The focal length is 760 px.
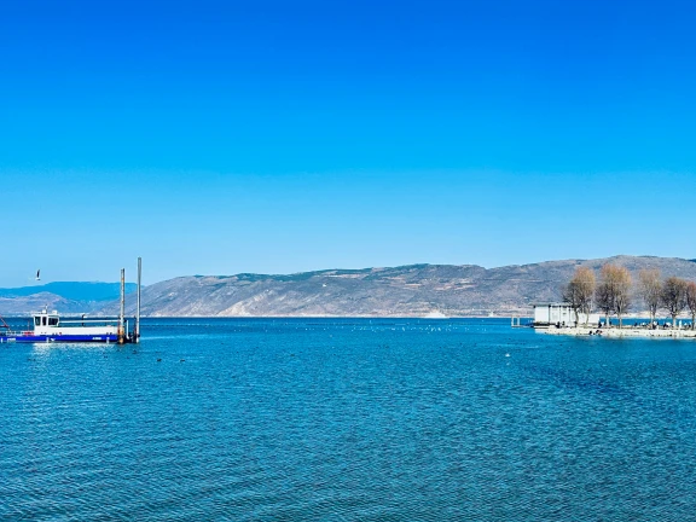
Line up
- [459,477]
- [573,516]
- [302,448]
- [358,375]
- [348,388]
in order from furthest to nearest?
1. [358,375]
2. [348,388]
3. [302,448]
4. [459,477]
5. [573,516]

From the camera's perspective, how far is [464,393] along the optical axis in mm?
52190

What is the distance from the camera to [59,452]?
31.8 metres

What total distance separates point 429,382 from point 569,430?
24.6m

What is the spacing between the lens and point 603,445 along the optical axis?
32599 millimetres

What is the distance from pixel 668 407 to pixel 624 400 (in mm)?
3745

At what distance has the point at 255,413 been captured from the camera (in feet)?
140

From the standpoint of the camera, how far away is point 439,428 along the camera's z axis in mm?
36994

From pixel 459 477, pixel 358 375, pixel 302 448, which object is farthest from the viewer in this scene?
pixel 358 375

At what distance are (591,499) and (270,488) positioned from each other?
10.4 m

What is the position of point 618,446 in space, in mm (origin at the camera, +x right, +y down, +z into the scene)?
(11751, 8086, 32411)

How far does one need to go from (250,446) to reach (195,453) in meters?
2.52

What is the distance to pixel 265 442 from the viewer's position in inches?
1312

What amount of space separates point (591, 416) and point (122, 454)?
24.7 m

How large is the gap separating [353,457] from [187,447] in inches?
288

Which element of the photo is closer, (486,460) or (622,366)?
(486,460)

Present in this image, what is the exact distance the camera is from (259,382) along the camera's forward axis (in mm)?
61798

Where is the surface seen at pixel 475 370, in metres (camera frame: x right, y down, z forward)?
(12.41, 10.67, 73.23)

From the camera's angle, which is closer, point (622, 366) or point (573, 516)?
point (573, 516)

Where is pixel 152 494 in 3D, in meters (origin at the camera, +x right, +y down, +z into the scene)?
(-6.25, 7.53, 24.71)

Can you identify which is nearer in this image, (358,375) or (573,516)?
(573,516)

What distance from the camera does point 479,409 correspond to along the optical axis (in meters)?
43.9

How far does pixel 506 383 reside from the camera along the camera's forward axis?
5905 centimetres
